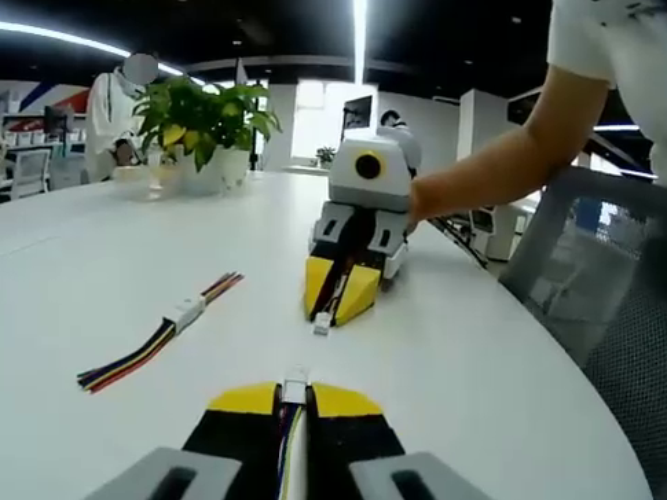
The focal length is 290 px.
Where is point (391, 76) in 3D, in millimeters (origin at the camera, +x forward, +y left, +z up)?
(4755, -1196, 3289)

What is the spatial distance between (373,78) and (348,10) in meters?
2.284

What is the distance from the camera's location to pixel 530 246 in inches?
11.06

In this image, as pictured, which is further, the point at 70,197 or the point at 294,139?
the point at 294,139

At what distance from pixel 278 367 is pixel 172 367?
54mm

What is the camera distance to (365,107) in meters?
2.708

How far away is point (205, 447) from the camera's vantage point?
5.6 centimetres

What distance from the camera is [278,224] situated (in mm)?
433

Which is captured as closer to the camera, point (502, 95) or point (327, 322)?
point (327, 322)

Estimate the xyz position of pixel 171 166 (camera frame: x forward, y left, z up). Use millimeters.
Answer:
(583, 375, 198)

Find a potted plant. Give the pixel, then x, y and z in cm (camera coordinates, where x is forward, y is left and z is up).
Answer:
[198, 135], at (54.1, 28.4, 25.0)

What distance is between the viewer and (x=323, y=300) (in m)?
0.196

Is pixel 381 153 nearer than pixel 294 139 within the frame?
Yes

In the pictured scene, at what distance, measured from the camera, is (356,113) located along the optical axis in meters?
2.800

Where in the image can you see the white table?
[26, 294]

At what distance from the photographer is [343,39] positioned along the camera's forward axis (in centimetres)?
348.2

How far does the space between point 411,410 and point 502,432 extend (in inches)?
1.95

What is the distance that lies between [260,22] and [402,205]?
4196 mm

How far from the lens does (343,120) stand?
2.958 m
